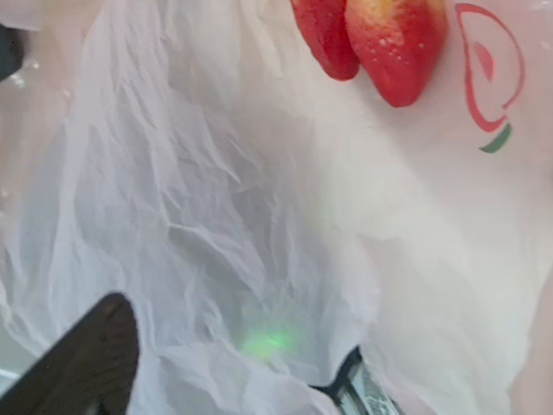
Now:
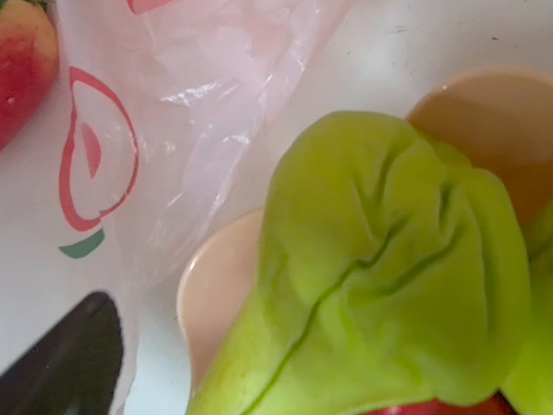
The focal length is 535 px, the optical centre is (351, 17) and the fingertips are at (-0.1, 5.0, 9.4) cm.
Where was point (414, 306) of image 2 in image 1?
out of view
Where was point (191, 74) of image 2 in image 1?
out of view
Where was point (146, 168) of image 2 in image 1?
[530, 64]
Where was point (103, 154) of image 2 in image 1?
[495, 60]
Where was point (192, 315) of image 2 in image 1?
out of view
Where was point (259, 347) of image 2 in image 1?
out of view
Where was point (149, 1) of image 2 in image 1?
out of view
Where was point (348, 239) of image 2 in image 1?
out of view
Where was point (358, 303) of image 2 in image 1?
out of view
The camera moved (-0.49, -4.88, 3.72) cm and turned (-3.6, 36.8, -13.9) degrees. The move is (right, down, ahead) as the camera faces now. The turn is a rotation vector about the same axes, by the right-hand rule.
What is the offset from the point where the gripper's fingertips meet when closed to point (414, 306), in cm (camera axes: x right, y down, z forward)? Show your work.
Match in image 1: out of view, so can't triangulate
Estimated depth ≈ 11.2 cm
Right of the camera ≈ 1.3 cm
Down from the camera ≈ 5.7 cm
Offset = (right, down, depth) - fingertips = (1.3, 5.7, 11.2) - (-0.1, 5.0, 9.4) = (1.4, 0.7, 1.8) cm
If I closed now, would that point be between the fingertips? maybe
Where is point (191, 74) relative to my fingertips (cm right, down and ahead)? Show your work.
Match in image 1: out of view, so can't triangulate
Estimated depth ≈ 21.3 cm
Right of the camera ≈ -6.4 cm
Down from the camera ≈ 2.1 cm
Offset = (right, down, depth) - fingertips = (-6.4, 2.1, 21.3) - (-0.1, 5.0, 9.4) = (-6.3, -2.9, 11.9) cm
If I closed now, would that point be between the fingertips? no
